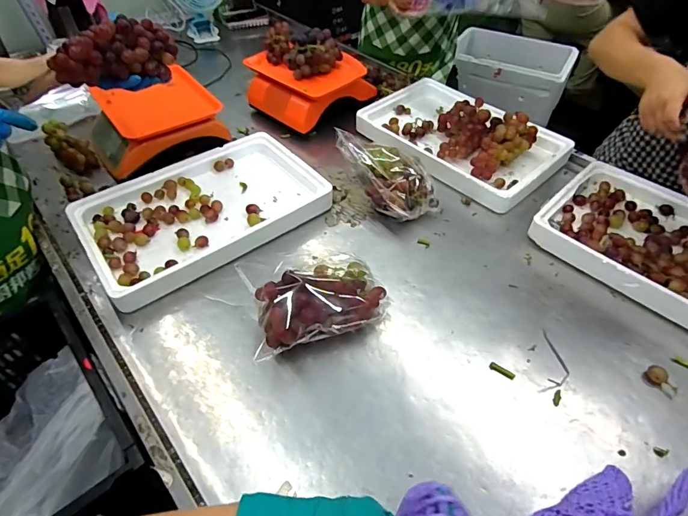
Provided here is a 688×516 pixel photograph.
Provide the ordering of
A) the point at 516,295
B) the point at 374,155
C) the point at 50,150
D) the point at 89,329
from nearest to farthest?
the point at 89,329
the point at 516,295
the point at 374,155
the point at 50,150

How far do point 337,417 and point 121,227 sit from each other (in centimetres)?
60.2

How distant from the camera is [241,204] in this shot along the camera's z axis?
0.94 metres

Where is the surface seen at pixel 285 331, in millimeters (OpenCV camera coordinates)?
(-91, 113, 654)

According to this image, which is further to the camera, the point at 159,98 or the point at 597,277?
the point at 159,98

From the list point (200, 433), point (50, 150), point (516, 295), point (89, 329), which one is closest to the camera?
point (200, 433)

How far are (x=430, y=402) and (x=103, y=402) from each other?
495 mm

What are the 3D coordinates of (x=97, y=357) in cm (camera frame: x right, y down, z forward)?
(-40.6, 16.4, 69.4)

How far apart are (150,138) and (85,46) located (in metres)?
0.31

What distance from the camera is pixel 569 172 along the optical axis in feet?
3.62

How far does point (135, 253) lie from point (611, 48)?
1.05 m

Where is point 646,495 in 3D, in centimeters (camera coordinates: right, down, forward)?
(40.1, 31.6, 56.0)

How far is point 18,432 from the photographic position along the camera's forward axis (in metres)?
0.83

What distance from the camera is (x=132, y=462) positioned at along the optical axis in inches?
22.22

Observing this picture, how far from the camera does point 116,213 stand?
0.92 meters

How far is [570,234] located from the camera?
0.87 m

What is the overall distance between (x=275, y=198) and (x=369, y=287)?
0.34 metres

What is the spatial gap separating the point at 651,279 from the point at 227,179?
2.977 ft

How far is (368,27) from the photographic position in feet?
4.95

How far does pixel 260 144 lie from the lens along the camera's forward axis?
1.07 metres

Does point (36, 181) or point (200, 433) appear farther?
point (36, 181)

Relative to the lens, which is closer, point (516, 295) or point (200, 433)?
point (200, 433)

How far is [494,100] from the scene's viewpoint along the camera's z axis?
212.8cm
